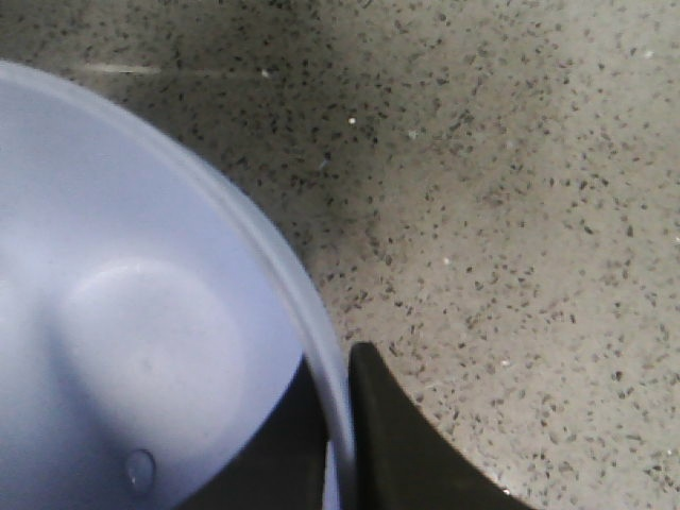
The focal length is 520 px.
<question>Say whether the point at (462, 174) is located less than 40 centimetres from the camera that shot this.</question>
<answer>Yes</answer>
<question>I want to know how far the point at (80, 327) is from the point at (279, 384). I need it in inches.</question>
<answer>2.3 inches</answer>
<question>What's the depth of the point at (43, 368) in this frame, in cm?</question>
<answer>14.5 centimetres</answer>
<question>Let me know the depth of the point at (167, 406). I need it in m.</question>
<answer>0.146 metres</answer>
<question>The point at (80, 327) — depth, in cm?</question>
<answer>14.6 centimetres</answer>
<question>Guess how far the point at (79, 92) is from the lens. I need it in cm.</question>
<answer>10.0 centimetres</answer>
